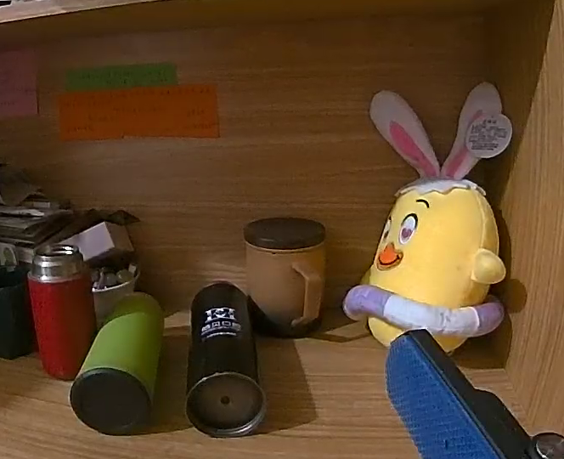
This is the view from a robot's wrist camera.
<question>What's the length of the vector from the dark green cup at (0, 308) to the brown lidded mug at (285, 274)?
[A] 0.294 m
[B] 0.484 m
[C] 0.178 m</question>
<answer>A</answer>
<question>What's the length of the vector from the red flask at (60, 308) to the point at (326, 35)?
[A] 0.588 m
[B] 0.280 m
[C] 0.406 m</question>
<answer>C</answer>
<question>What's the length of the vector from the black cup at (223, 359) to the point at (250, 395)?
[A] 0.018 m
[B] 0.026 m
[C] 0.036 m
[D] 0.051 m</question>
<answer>C</answer>
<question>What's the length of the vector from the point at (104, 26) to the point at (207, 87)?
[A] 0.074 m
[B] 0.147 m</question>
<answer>B</answer>
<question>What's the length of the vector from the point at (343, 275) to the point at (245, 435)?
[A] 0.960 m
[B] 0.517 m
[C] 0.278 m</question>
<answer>C</answer>
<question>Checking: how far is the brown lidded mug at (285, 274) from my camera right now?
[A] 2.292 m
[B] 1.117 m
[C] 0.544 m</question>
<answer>C</answer>
